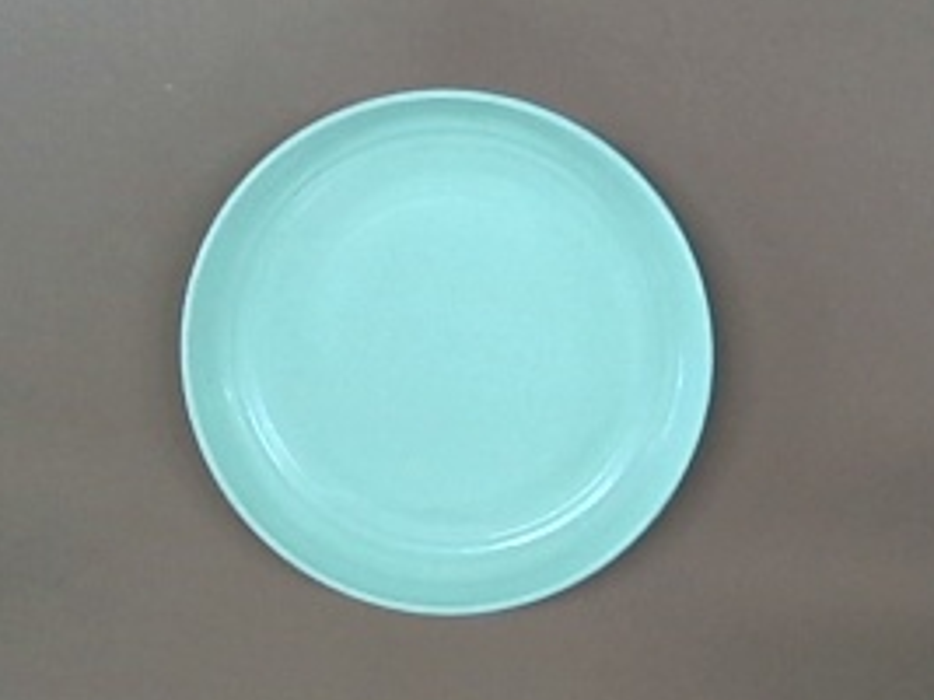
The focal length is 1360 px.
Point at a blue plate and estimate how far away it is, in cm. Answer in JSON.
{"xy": [446, 306], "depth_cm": 52.3}
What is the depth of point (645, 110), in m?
0.515
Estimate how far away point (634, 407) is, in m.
0.522
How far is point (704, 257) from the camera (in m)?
0.522
